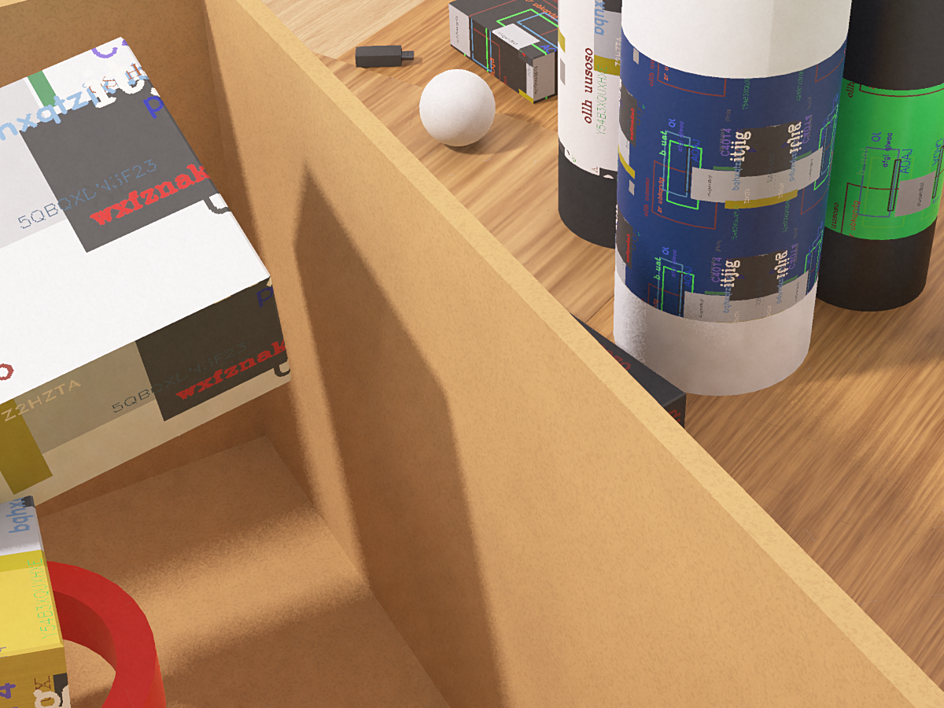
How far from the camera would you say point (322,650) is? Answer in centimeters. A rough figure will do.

About 61 cm.

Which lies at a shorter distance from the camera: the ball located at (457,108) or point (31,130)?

Point (31,130).

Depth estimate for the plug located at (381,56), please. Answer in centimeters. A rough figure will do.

About 94 cm.

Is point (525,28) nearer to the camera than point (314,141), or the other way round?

Point (314,141).

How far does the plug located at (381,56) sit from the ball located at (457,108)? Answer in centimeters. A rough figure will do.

About 11 cm.

